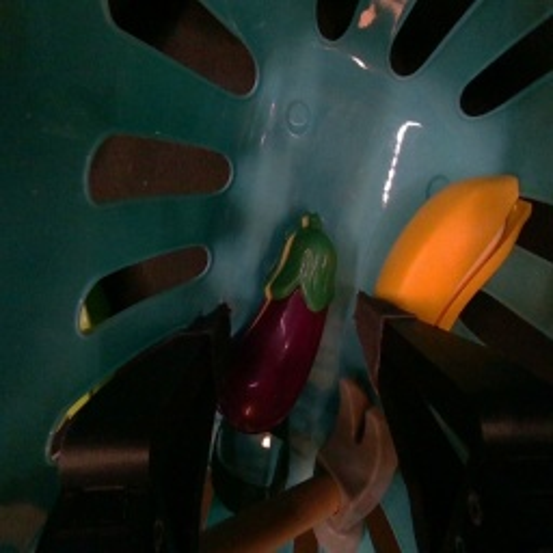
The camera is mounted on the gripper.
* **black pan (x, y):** Not in the image.
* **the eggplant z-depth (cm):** 14.3
